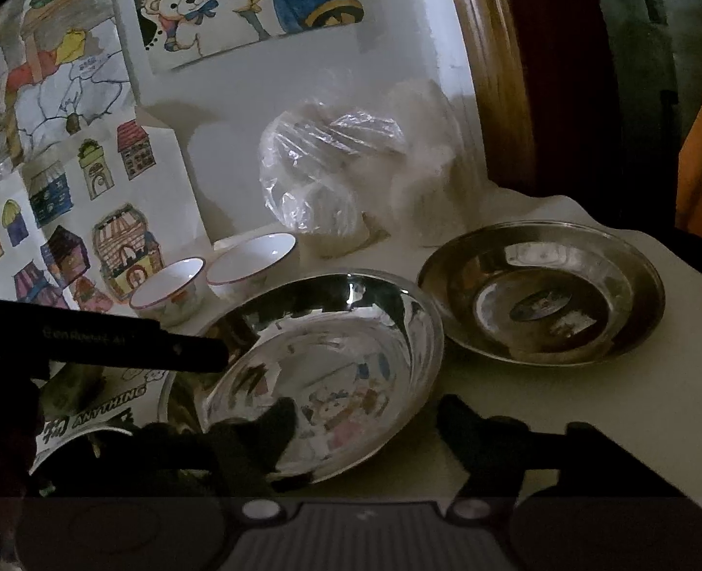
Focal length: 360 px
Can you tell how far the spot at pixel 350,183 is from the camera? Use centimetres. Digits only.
31.7

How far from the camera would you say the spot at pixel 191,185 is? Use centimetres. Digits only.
36.2

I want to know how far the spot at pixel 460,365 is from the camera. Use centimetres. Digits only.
18.5

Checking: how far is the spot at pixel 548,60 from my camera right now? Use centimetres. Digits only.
30.4

